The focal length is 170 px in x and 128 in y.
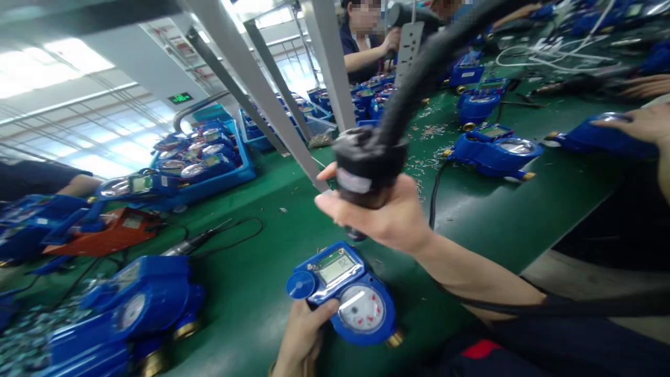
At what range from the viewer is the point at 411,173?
465mm

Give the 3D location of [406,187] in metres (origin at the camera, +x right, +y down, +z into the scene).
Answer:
(0.051, -0.002, 0.130)

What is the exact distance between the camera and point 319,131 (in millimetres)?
636

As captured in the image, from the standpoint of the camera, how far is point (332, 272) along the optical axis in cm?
23.4

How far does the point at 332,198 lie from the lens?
0.396 ft

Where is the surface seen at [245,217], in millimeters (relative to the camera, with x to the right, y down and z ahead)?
(-280, 109, 480)

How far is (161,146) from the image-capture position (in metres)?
0.611

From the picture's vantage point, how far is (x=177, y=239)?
438 mm

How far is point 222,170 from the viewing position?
501 mm

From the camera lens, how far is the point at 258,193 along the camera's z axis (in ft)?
1.782

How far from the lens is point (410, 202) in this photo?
0.131 m

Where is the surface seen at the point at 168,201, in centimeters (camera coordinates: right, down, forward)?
(-51.7, 4.9, 49.3)

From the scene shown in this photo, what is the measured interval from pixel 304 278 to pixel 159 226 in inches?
21.50

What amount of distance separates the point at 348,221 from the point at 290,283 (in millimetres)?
188
